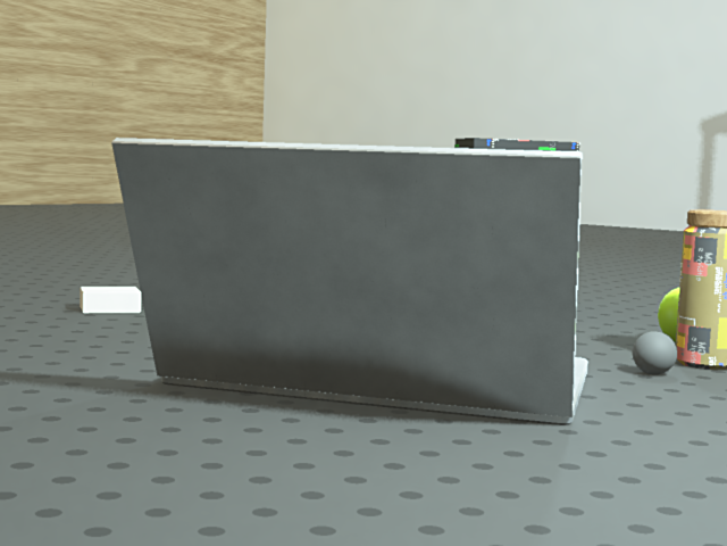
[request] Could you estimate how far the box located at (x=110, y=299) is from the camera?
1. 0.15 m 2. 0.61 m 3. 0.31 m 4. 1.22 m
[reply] 4.
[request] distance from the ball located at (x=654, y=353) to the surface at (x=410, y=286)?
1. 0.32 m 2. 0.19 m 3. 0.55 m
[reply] 1.
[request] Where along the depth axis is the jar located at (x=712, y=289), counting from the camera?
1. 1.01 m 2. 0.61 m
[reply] 1.
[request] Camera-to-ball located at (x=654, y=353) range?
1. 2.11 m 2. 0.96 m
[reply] 2.
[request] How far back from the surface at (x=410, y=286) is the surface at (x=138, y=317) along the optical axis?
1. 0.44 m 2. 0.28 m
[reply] 1.
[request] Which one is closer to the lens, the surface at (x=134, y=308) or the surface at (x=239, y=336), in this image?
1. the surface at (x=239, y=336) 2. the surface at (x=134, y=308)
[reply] 1.
